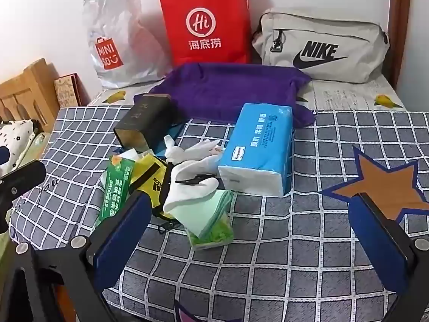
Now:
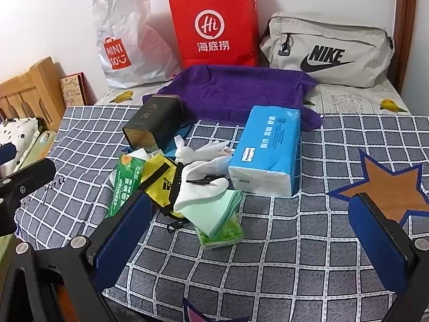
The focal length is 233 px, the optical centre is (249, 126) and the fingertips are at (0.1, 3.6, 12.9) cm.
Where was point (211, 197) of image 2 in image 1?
[201, 198]
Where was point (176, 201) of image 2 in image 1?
[165, 202]
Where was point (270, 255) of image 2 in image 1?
[261, 257]
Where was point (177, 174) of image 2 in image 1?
[167, 174]
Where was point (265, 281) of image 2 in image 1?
[256, 283]
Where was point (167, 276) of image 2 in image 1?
[158, 278]
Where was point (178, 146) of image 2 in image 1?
[168, 145]
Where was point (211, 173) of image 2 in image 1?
[201, 173]
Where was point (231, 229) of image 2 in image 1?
[221, 230]
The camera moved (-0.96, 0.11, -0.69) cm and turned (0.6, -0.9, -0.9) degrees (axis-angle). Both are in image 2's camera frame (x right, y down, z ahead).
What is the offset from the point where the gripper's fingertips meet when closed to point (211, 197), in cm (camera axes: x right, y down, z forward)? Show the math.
Same point in image 1: (201, 198)
Lens distortion: small
Corrected for the turn = (201, 198) rotated by (-0.6, 0.9, 0.9) degrees = (204, 200)
Disparity in x = 204 - 211 = -7 px, too small to triangulate
Depth by eye: about 28.9 cm
Right of the camera: about -4.9 cm
Down from the camera: about 9.3 cm
Offset = (right, down, depth) - fingertips = (-4.9, 9.3, 28.9) - (0.1, 3.6, 12.9) = (-5.0, 5.7, 16.0) cm
Would closing now pinch that exact spot? no
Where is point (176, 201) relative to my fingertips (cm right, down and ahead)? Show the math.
Same point in image 1: (165, 202)
Lens distortion: too large to triangulate
Depth by eye: about 27.6 cm
Right of the camera: about -9.4 cm
Down from the camera: about 9.6 cm
Offset = (right, down, depth) - fingertips = (-9.4, 9.6, 27.6) - (0.1, 3.6, 12.9) = (-9.5, 6.0, 14.7) cm
Would closing now pinch that exact spot? no
